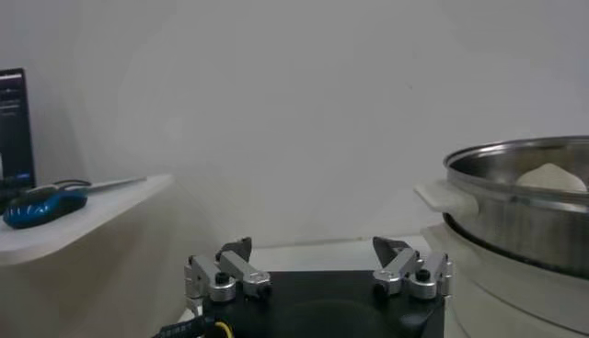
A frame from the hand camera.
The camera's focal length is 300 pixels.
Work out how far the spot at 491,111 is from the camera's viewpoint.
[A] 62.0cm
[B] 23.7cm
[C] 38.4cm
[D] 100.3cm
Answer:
A
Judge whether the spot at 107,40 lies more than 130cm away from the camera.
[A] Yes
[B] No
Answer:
B
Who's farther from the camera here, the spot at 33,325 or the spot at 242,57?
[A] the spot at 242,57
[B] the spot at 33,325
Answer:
B
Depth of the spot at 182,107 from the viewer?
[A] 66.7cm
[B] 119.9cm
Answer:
A
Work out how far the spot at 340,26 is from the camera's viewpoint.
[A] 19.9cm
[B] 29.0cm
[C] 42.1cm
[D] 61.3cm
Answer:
D
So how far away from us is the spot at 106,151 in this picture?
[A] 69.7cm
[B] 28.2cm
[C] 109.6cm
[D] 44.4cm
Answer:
A
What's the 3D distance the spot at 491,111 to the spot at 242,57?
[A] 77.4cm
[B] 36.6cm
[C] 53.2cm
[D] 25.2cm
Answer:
C
